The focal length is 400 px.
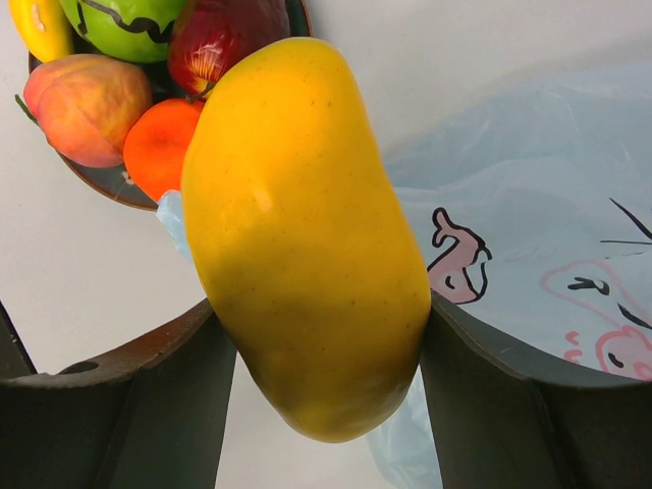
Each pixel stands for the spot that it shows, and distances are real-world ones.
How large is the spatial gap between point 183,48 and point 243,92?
166 millimetres

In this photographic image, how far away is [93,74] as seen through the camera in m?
0.240

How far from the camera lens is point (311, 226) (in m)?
0.096

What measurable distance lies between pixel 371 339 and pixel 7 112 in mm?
387

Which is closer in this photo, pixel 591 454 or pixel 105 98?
pixel 591 454

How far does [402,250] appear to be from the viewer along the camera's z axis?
0.348 ft

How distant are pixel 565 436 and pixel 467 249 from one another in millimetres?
147

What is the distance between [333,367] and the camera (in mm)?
108

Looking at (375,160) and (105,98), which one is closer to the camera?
(375,160)

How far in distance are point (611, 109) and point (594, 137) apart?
0.054 feet

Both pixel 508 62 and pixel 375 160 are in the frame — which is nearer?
pixel 375 160

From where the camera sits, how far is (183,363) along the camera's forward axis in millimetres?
90

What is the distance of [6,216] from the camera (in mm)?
338

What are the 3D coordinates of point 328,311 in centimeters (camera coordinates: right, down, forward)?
(-0.1, 1.6, 10.1)

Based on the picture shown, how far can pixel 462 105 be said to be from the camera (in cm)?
29.5

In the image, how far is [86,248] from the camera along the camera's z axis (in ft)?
1.090

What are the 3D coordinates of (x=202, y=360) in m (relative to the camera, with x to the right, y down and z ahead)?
(-0.033, 0.029, 0.102)

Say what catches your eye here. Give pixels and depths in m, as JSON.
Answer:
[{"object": "orange", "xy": [158, 153], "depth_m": 0.242}, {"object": "mango", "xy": [307, 234], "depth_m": 0.096}, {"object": "peach", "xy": [87, 102], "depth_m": 0.239}, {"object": "plastic bag", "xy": [530, 195], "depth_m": 0.197}]
